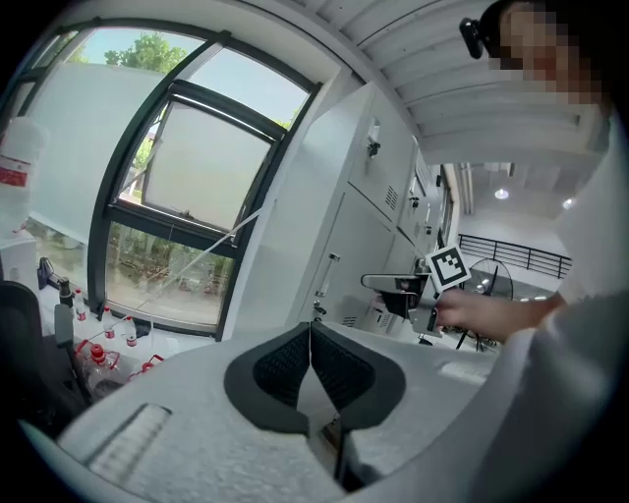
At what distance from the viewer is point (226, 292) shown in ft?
2.786

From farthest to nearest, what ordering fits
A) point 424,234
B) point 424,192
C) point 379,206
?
1. point 424,234
2. point 424,192
3. point 379,206

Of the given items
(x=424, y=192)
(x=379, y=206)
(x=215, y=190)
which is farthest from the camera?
(x=215, y=190)

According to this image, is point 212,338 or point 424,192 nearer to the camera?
point 424,192

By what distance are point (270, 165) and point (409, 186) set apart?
2.635 feet

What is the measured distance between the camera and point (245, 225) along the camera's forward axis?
0.855 metres

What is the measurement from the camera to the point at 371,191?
0.394 meters

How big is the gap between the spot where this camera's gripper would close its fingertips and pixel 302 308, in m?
0.244

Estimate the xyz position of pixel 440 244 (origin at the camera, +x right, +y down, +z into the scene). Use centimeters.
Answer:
(403.4, -18.3, 385.6)

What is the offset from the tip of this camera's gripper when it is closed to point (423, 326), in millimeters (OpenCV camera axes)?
(189, 85, 104)

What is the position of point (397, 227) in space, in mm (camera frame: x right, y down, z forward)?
(315, -84, 510)

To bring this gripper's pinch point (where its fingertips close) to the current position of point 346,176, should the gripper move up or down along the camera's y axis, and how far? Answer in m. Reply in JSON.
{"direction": "up", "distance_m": 0.234}

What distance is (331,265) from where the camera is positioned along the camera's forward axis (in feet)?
1.174

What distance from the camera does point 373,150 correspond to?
0.333 meters

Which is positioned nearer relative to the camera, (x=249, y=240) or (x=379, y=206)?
(x=379, y=206)

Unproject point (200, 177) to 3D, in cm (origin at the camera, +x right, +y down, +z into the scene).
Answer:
(-71.6, -46.4, 75.7)

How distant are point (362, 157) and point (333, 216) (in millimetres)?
194

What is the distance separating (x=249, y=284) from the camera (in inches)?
24.72

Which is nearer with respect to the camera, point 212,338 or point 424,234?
point 424,234

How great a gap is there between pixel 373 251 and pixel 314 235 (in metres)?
0.223

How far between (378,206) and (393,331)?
26.62 inches

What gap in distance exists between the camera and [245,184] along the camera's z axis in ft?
2.988

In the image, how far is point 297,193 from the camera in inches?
19.20

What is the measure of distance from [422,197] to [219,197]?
1.170 m

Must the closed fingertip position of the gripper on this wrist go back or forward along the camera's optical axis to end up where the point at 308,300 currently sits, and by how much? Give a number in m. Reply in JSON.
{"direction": "forward", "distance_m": 0.230}

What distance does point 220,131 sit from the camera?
732 millimetres

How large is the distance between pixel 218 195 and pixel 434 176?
3.036m
